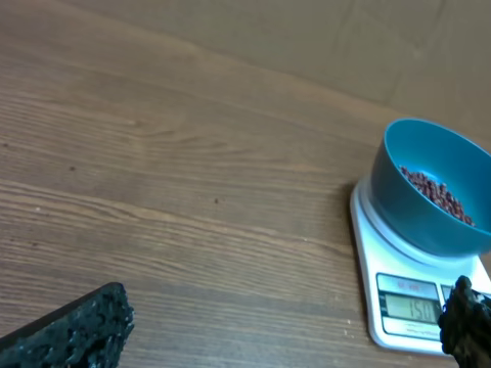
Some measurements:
Question: How far should the hand move laterally to line up with the display?
a) 0.104 m to the left
b) 0.104 m to the right
Answer: b) 0.104 m to the right

Question: How far should the hand move laterally to line up with the blue bowl at (422, 147)?
a) 0.160 m to the left
b) 0.160 m to the right
Answer: b) 0.160 m to the right

Question: How far should the hand move laterally to line up with the white scale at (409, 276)?
a) 0.113 m to the right
b) 0.113 m to the left
Answer: a) 0.113 m to the right

